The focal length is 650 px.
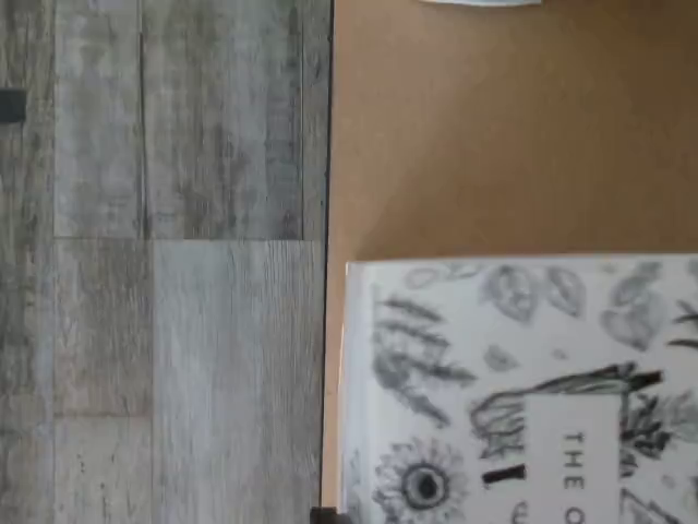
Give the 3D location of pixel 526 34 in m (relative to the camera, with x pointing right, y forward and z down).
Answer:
(0.072, 0.285, -0.103)

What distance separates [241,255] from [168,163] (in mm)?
64

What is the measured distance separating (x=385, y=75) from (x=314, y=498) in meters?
0.23

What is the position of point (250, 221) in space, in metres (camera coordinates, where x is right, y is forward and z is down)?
(-0.059, 0.361, -0.029)

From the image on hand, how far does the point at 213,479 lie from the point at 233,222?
0.14 m

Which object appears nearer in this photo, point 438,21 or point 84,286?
point 438,21

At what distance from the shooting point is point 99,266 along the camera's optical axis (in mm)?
360

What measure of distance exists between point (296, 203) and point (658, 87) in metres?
0.18

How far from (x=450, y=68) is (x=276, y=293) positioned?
0.15 meters

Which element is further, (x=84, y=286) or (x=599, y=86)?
(x=84, y=286)

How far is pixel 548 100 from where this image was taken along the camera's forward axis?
0.29 m

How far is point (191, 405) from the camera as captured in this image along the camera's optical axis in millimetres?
362

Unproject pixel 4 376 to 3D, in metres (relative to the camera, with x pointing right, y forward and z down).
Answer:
(-0.192, 0.360, 0.055)

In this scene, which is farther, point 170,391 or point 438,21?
point 170,391

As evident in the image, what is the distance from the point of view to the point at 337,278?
0.942ft

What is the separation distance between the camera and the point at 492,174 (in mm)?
286

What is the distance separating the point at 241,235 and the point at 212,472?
13.1 cm

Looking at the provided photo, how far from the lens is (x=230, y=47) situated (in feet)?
1.18

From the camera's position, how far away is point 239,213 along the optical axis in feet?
1.18

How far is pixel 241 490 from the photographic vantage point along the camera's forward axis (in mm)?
363

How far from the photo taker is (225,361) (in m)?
0.36
